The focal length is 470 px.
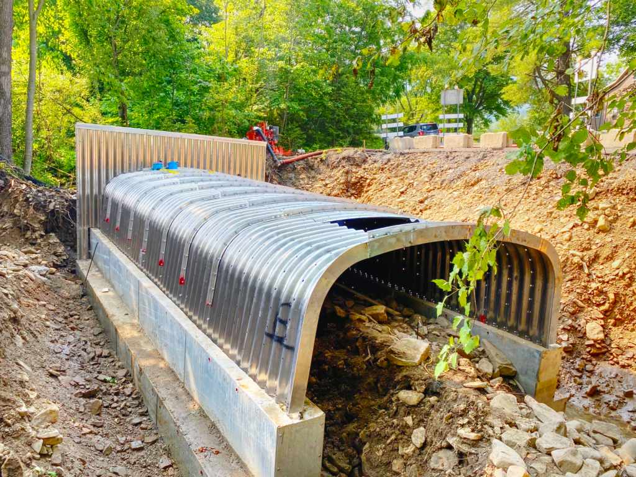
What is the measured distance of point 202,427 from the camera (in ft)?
15.9

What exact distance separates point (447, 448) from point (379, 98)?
25.8 metres

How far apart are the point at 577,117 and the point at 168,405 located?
4.78 meters

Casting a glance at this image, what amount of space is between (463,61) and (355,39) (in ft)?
83.4

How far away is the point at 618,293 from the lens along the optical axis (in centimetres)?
918

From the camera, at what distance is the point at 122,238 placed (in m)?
9.04

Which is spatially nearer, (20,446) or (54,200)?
(20,446)

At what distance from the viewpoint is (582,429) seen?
4.96 meters

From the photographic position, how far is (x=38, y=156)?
17.2m

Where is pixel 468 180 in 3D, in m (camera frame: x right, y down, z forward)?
(4.57, -1.76, 14.24)

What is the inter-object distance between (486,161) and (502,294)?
896 cm

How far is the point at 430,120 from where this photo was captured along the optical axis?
1361 inches

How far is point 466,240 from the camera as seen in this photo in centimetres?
602

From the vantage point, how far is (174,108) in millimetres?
20031

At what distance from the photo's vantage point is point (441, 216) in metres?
13.8

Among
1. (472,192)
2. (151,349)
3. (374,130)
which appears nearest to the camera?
(151,349)

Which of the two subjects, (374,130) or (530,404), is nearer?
(530,404)

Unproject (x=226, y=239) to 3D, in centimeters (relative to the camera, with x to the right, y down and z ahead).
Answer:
(-111, 1, 568)

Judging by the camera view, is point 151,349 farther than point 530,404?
Yes

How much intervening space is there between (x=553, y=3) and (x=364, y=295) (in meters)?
5.46

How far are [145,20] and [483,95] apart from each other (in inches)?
876

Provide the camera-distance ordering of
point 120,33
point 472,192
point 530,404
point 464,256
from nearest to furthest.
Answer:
point 464,256
point 530,404
point 472,192
point 120,33

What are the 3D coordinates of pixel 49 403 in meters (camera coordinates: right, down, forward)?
(-2.89, 1.78, 5.07)
